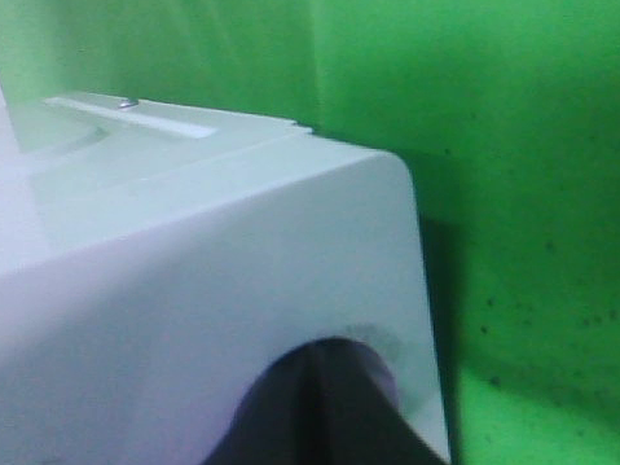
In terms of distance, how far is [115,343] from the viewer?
0.294 ft

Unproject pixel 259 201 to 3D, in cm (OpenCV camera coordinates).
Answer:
(-0.8, -0.5, 9.9)

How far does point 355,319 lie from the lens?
4.31 inches

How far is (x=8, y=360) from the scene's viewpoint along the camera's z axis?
0.083 metres

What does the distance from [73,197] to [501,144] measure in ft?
0.249

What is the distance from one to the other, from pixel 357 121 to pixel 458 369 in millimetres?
56

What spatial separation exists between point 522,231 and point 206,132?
8.5 cm

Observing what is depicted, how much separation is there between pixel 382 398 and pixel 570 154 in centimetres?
4.6

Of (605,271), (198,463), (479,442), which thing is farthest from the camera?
(479,442)

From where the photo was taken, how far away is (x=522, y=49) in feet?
0.332

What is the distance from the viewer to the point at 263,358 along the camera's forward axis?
10.2 centimetres

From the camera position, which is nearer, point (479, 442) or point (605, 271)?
point (605, 271)

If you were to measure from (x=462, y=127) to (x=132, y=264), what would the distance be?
0.208ft

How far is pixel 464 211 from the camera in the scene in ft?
0.395

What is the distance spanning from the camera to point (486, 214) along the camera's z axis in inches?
4.56

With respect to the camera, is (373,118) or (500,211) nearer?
(500,211)

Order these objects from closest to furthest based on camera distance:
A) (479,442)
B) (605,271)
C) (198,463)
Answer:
(198,463) < (605,271) < (479,442)

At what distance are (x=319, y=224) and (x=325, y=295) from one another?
1.2cm

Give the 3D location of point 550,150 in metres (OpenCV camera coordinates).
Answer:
(0.037, -0.013, 0.101)

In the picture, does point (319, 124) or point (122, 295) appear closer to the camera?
point (122, 295)

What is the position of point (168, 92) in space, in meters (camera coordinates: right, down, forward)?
(-0.054, -0.053, 0.244)

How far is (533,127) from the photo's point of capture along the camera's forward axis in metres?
0.103

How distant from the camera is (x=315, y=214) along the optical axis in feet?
0.340
